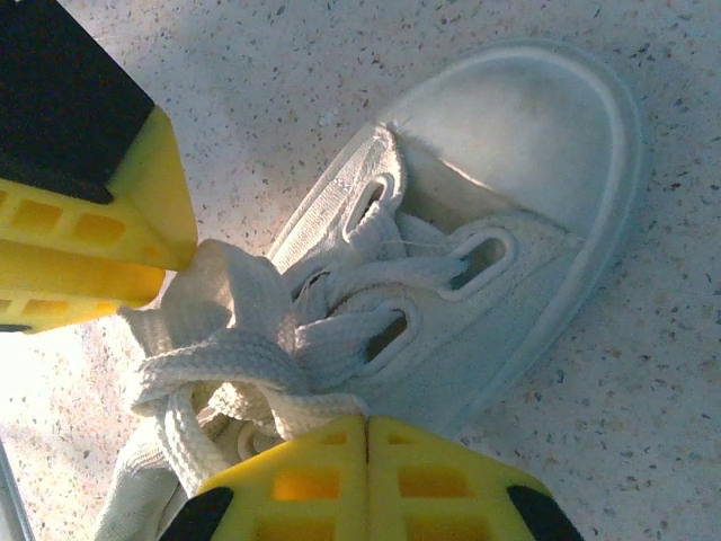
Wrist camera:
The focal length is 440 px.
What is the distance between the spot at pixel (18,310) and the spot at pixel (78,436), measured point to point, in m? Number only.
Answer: 0.164
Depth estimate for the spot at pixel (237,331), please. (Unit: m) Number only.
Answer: 0.093
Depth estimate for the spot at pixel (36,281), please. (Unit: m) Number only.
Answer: 0.112
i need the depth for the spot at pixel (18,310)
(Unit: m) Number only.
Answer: 0.120
